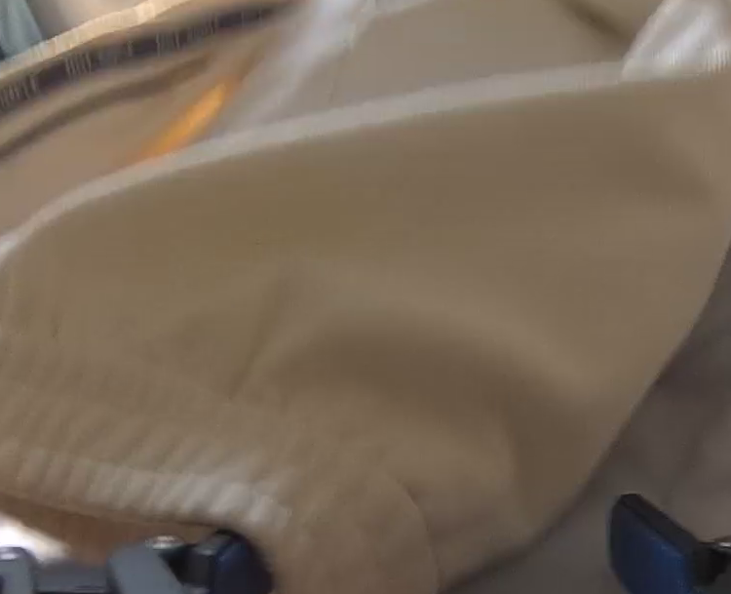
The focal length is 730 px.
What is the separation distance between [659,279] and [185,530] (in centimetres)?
10.7

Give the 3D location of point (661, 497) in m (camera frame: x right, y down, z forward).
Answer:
(0.073, 0.050, 0.165)

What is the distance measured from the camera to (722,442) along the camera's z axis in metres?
0.17

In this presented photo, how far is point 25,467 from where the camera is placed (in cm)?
12.6

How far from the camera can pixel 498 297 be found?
0.14m

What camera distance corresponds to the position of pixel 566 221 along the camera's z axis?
145mm

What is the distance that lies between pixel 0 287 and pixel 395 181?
0.278 ft

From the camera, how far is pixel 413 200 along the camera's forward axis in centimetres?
14.2

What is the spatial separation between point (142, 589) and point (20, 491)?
0.190ft

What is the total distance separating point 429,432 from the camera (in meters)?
0.14

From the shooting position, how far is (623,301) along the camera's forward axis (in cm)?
14.3

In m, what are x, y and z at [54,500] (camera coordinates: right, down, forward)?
(-0.059, 0.037, 0.122)

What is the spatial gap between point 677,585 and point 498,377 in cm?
5.7

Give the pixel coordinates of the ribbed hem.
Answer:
(357, 561)

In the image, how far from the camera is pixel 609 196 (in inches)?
5.76
